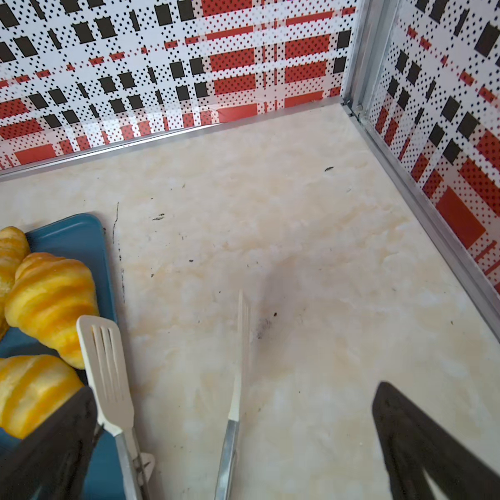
L/R offset to the tray at 68,234 from the tips?
A: 20.6 centimetres to the right
B: 20.6 centimetres to the left
=> B
